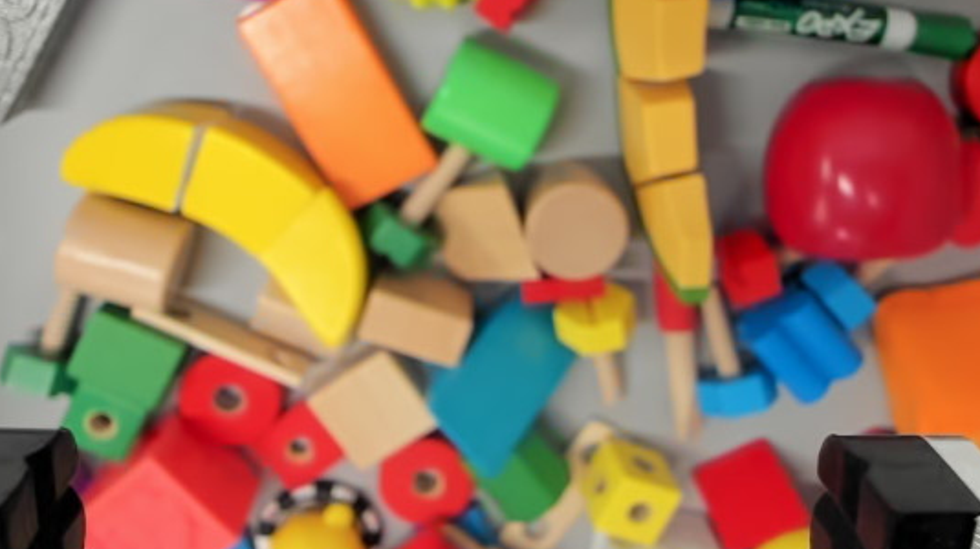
How much jaw opening does the yellow die @ (x=632, y=495) require? [inches]
1.8
